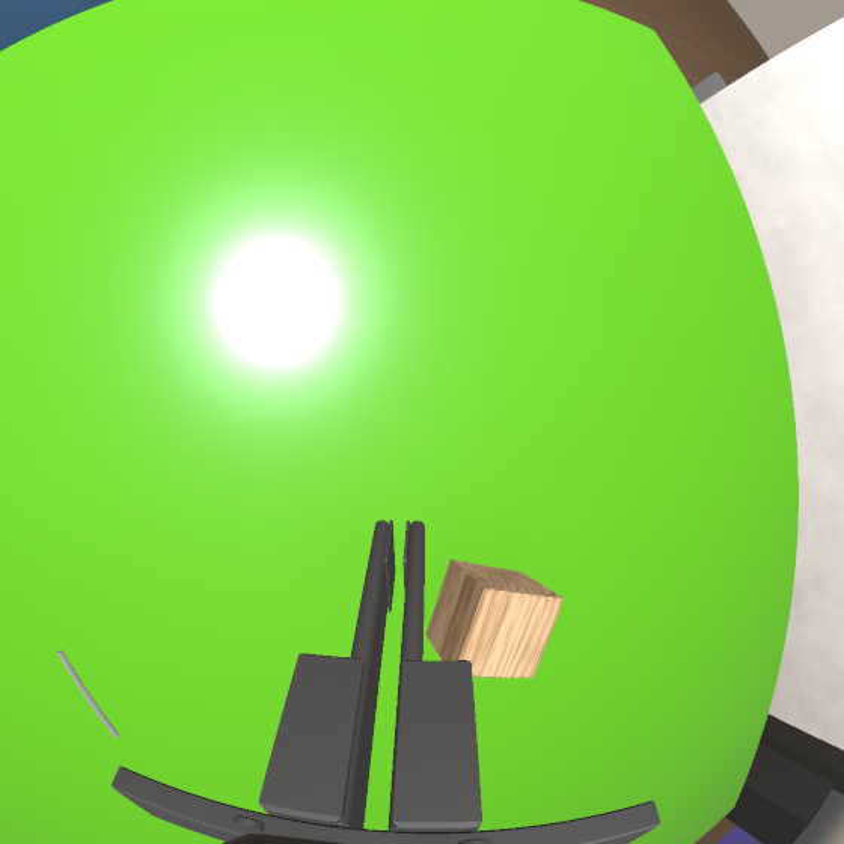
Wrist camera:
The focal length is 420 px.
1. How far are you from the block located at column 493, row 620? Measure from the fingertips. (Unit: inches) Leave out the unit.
1.6
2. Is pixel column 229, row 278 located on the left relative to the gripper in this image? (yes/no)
Yes
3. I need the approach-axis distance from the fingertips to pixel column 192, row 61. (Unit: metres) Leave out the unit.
0.069
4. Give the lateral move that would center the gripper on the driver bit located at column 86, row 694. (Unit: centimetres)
left: 14.1
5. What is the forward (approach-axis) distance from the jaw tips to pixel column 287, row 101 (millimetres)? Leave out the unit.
71
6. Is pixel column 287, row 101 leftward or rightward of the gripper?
left
